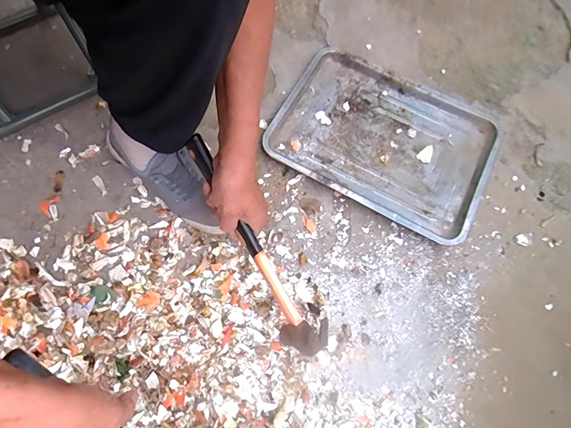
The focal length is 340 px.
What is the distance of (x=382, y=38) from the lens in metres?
0.792

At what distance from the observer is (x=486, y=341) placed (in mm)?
594

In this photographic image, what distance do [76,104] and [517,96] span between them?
3.139 ft

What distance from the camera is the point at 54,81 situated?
2.071 feet

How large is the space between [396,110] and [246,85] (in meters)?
0.442

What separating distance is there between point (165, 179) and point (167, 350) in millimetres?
255

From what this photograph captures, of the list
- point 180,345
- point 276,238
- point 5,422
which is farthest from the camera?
point 276,238

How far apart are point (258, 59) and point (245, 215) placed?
182 millimetres

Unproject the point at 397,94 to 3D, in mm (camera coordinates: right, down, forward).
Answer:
(233, -250, 735)

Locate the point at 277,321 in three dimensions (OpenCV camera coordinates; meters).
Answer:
(-0.013, 0.166, 0.532)

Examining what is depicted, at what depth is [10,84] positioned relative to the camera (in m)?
0.612

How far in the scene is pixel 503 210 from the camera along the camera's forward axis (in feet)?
2.252

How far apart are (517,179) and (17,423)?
0.852m

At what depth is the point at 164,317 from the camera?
1.644 feet

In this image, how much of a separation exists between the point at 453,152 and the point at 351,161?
0.211 metres

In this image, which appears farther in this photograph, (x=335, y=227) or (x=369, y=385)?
(x=335, y=227)

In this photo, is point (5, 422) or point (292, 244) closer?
point (5, 422)

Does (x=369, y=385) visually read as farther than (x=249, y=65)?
Yes

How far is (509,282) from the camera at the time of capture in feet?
2.095

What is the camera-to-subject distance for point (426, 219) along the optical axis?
2.087 feet

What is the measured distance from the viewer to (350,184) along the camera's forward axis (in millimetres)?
638

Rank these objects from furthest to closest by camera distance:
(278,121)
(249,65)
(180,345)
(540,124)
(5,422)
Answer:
(540,124) > (278,121) > (180,345) > (249,65) > (5,422)

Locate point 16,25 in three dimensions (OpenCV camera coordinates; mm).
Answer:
(-531, -372, 649)
